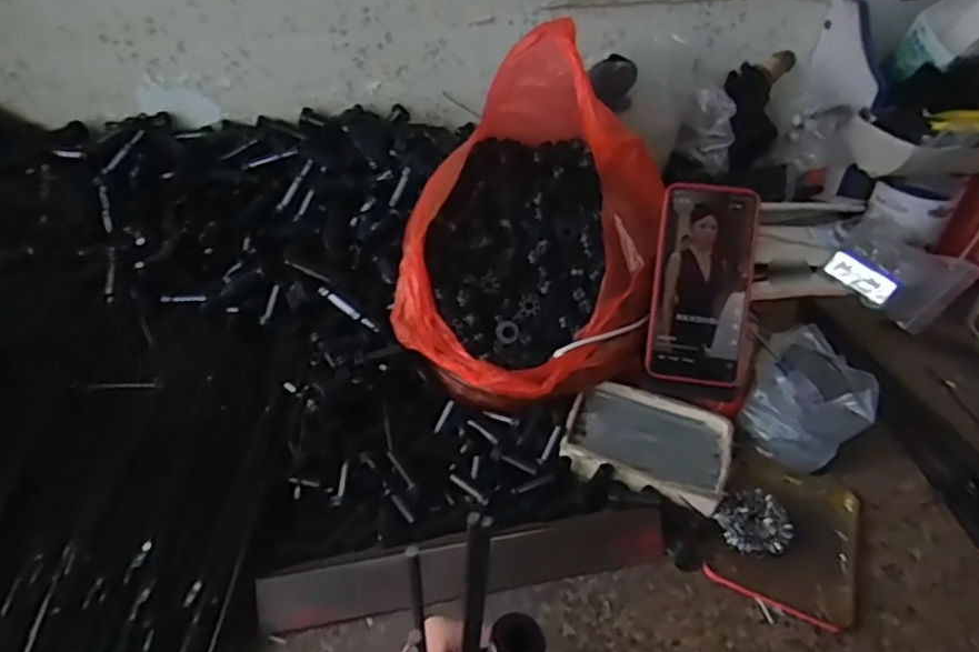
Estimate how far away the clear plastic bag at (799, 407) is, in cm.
56.1
